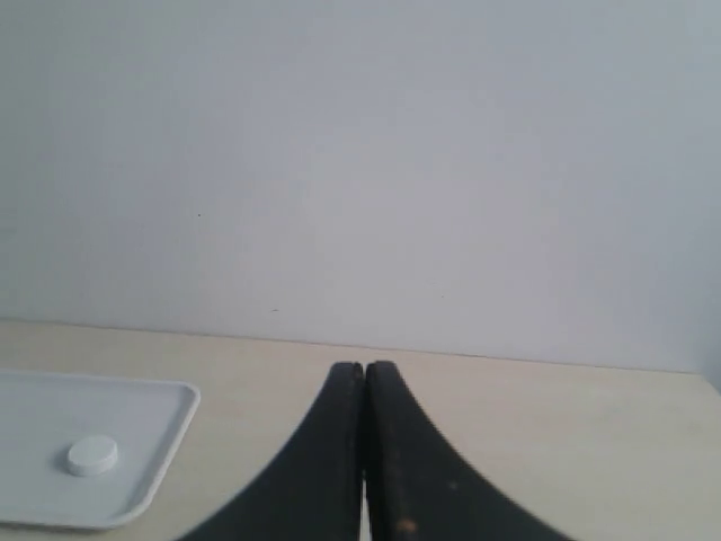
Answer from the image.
How far off is the tray located at (152, 433) from whoever took this picture? No need to be exact.
roughly 53 centimetres
Distance from camera: which is greater, pixel (554, 464) or pixel (473, 521)?
pixel (554, 464)
Can you tell how far the cap located at (94, 454) is from the camera? No need to be exact.
roughly 49 centimetres
Is pixel (45, 409) farther from the camera than pixel (699, 377), or is it the other way around?
pixel (699, 377)
Depth to pixel (634, 26), please. No need to be exact.
roughly 57 centimetres
Guess how far pixel (346, 349) is from the lens. No need to be exact.
roughly 72 centimetres
how far is it the cap located at (94, 454) to pixel (554, 464)
No need to be exact.
roughly 42 centimetres
Quick one: depth of pixel (368, 54)? No need to be exact.
roughly 60 centimetres
